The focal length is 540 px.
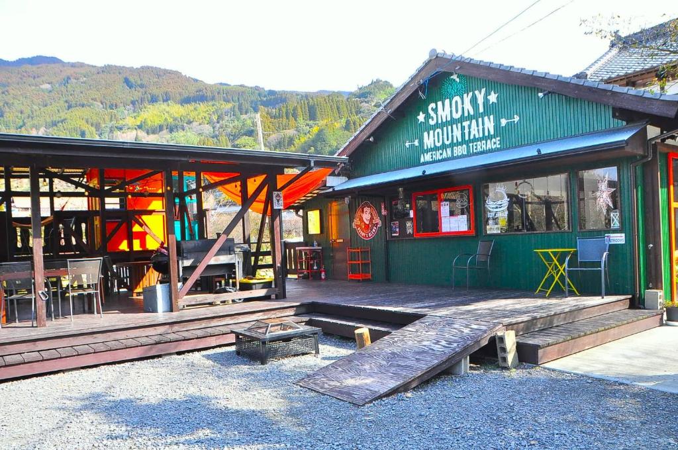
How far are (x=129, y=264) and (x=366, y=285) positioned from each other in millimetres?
4399

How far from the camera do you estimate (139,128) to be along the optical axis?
6162 centimetres

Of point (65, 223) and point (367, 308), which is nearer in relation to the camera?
point (367, 308)

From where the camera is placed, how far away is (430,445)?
3.32m

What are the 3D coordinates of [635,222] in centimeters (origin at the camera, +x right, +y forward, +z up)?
(377, 685, 4)

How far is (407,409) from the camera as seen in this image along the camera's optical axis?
4.05 m

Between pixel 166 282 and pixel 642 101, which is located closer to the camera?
pixel 642 101

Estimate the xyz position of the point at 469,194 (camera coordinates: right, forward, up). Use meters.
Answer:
(2.14, 8.87, 0.51)

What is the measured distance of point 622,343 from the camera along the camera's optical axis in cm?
586

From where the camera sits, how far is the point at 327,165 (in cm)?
805

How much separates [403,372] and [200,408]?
1.69m

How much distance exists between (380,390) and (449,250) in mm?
5238

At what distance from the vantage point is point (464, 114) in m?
9.13

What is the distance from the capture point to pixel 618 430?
11.1ft

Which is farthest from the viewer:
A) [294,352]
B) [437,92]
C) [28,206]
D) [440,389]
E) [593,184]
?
[28,206]

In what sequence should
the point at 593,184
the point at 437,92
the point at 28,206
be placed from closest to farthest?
the point at 593,184 < the point at 437,92 < the point at 28,206

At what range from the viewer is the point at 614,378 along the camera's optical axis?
453cm

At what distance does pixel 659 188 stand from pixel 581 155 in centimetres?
119

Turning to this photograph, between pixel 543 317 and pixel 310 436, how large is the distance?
3.19 metres

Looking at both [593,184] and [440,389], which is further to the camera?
[593,184]

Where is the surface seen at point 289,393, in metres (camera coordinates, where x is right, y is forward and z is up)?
(-0.42, 4.57, -1.43)

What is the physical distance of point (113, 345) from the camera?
592 centimetres

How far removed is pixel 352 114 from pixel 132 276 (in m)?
43.4
